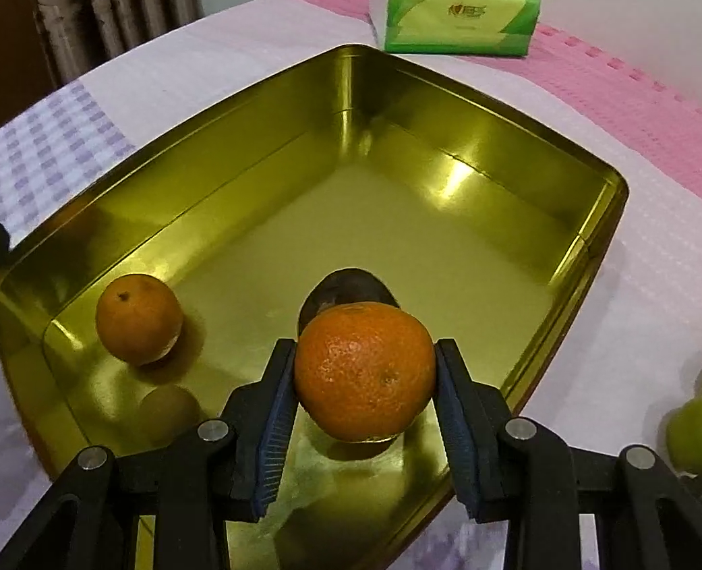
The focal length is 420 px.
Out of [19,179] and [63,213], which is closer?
[63,213]

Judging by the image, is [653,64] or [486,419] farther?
[653,64]

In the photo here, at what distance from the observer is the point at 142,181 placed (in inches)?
6.57

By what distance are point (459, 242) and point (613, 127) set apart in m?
0.18

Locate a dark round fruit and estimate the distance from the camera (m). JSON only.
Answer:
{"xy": [348, 289], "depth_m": 0.146}

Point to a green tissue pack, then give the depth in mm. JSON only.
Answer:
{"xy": [452, 9], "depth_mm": 263}

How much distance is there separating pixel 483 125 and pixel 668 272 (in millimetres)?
133

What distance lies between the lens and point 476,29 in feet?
0.91

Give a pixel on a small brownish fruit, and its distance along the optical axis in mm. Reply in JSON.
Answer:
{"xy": [169, 410], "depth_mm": 126}

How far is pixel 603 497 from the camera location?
0.209ft

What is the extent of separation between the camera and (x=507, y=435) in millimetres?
76

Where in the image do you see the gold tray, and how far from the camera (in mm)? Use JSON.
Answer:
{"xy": [476, 110], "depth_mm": 190}

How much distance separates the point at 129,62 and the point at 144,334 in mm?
313

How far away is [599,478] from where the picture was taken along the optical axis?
0.07m

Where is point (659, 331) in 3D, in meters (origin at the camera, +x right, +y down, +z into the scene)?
(0.150, 0.027, 0.162)

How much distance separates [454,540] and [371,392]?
7.4 cm

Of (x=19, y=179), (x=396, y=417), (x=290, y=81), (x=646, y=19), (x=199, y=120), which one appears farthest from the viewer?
(x=646, y=19)

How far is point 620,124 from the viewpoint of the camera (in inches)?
9.88

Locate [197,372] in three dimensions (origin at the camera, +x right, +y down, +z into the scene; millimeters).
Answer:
(-62, 36, 158)

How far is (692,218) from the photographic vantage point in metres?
0.20

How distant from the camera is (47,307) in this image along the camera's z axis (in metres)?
0.16
